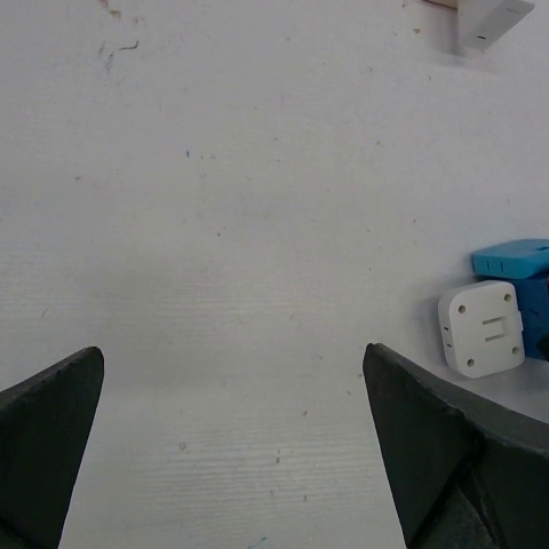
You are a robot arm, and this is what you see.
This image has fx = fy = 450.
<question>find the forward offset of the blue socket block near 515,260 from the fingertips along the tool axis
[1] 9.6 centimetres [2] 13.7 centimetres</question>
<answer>[2]</answer>
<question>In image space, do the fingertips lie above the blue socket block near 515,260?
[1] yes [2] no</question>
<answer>[2]</answer>
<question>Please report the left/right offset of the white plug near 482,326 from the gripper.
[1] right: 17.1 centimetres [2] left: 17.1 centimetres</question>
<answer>[1]</answer>
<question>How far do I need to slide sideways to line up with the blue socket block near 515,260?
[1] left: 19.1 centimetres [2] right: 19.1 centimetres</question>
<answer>[2]</answer>
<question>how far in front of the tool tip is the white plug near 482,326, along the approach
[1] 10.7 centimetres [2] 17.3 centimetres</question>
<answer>[1]</answer>
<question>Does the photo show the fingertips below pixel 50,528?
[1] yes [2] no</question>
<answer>[2]</answer>
